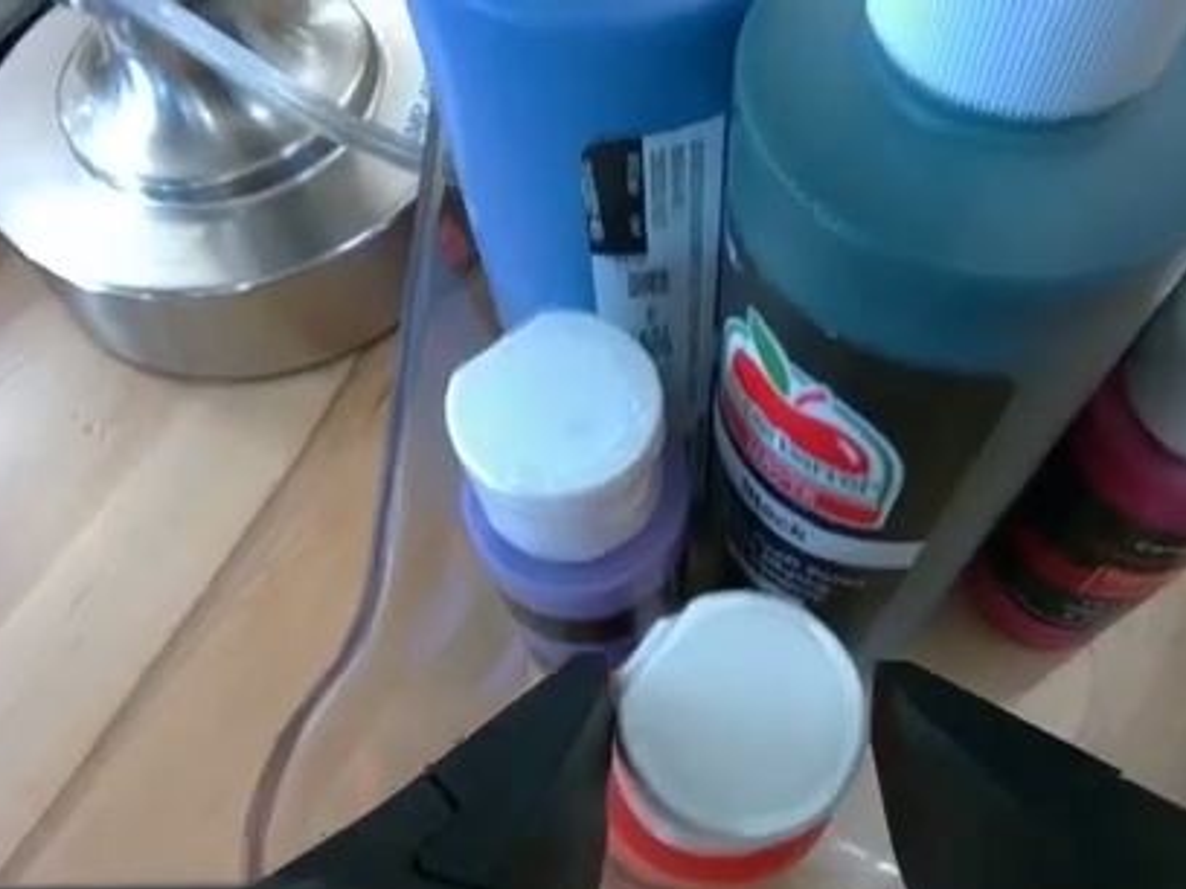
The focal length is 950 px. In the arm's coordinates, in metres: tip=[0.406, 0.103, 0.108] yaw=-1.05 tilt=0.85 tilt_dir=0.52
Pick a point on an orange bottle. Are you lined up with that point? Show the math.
Orange bottle: pixel (725, 762)
Spot straight below the gripper: (746, 696)
Error right in the image ≈ -0.003 m
Error up in the image ≈ -0.009 m
Image right, in the arm's axes = (cos(yaw), sin(yaw)) = (cos(-1.05), sin(-1.05)) = (0.498, -0.867)
Image up, in the arm's axes = (-sin(yaw), cos(yaw)) = (0.867, 0.498)
Move = error right · image right + error up · image up = -0.003 · (0.498, -0.867) + (-0.009) · (0.867, 0.498) = (-0.009, -0.002) m
New position = tip + move = (0.406, 0.103) + (-0.009, -0.002) = (0.397, 0.101) m
Distance to move = √((-0.009)² + (-0.002)²) = 0.009 m
Lined up (within 0.02 m)? 0.009 < 0.02, so yes
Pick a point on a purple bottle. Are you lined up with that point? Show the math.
Purple bottle: pixel (568, 495)
Spot straight below the gripper: (746, 696)
Error right in the image ≈ -0.021 m
Error up in the image ≈ 0.022 m
Image right, in the arm's axes = (cos(yaw), sin(yaw)) = (cos(-1.05), sin(-1.05)) = (0.498, -0.867)
Image up, in the arm's axes = (-sin(yaw), cos(yaw)) = (0.867, 0.498)
Move = error right · image right + error up · image up = -0.021 · (0.498, -0.867) + 0.022 · (0.867, 0.498) = (0.009, 0.029) m
New position = tip + move = (0.406, 0.103) + (0.009, 0.029) = (0.415, 0.132) m
Distance to move = √(0.009² + 0.029²) = 0.030 m
Lined up (within 0.02 m)? 0.030 ≥ 0.02, so no
